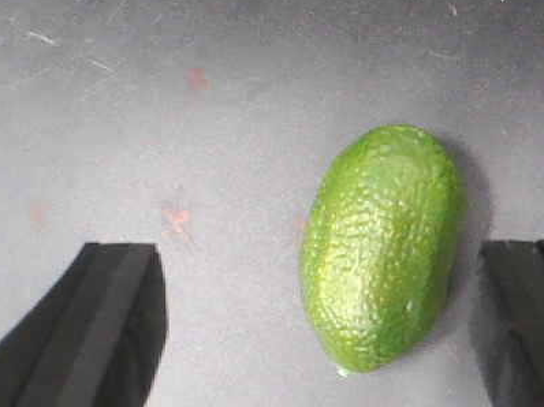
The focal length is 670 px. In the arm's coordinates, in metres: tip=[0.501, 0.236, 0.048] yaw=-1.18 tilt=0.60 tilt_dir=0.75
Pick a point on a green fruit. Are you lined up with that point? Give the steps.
Green fruit: at (383, 230)
Going straight down, the gripper lands at: (378, 261)
Offset right in the image ≈ 0.002 m
Offset up in the image ≈ 0.009 m
Image right, in the arm's axes = (cos(yaw), sin(yaw)) = (cos(-1.18), sin(-1.18)) = (0.381, -0.925)
Image up, in the arm's axes = (-sin(yaw), cos(yaw)) = (0.925, 0.381)
Move = offset right × image right + offset up × image up = 0.002 × (0.381, -0.925) + 0.009 × (0.925, 0.381) = (0.009, 0.002) m
New position = tip + move = (0.501, 0.236) + (0.009, 0.002) = (0.510, 0.238) m
Length of the move = √(0.009² + 0.002²) = 0.009 m
Lined up (within 0.02 m)? 0.009 < 0.02, so yes
